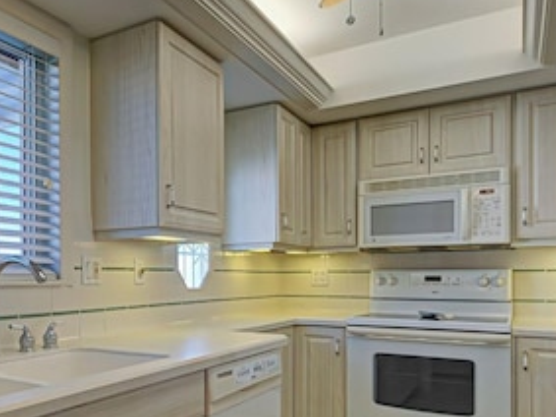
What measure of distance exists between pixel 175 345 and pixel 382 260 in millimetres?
2199

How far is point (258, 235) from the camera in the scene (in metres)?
3.20

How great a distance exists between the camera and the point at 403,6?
3.12 meters

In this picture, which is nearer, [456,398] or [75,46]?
[75,46]

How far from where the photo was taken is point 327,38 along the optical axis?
3408 mm

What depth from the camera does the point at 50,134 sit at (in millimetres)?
1978

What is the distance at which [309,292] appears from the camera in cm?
404

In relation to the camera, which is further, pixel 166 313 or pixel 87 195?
pixel 166 313

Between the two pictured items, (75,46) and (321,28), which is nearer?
(75,46)

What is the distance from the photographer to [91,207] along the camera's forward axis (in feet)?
7.05

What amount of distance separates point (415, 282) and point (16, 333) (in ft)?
8.49

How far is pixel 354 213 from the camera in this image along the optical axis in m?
3.60

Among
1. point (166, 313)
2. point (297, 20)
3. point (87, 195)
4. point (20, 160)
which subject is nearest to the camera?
point (20, 160)

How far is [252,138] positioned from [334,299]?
137 centimetres

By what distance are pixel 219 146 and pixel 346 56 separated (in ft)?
4.40

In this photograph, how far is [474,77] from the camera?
3154 millimetres

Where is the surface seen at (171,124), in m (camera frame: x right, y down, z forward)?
(-0.44, -0.33, 2.18)

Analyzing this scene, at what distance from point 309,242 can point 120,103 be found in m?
1.81

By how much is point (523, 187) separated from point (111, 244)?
2.28 meters

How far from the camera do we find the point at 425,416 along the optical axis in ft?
9.63

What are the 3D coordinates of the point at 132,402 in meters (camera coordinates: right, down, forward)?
(-0.37, 0.50, 1.29)

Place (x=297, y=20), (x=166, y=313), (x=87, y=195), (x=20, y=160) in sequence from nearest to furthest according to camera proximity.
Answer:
(x=20, y=160), (x=87, y=195), (x=166, y=313), (x=297, y=20)

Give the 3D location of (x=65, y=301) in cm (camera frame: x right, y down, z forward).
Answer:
(-83, 36, 195)
